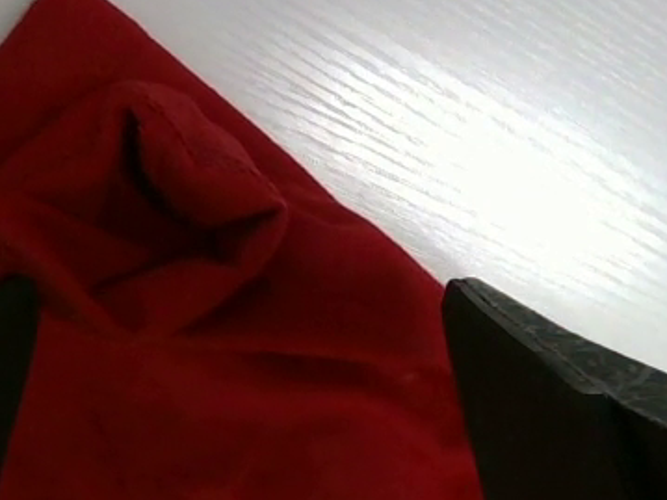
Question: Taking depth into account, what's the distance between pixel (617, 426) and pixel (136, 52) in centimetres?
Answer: 13.4 centimeters.

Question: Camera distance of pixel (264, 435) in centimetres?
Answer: 18.5 centimeters.

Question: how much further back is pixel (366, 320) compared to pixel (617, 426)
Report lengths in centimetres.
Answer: 10.1 centimeters.

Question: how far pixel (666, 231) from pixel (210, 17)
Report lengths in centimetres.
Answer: 13.8 centimeters.

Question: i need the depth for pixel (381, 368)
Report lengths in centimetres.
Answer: 19.0 centimeters.

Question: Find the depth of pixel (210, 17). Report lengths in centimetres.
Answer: 17.6 centimeters.

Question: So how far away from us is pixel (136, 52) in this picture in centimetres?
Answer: 16.8 centimeters.

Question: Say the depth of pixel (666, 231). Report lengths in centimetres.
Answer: 21.1 centimeters.

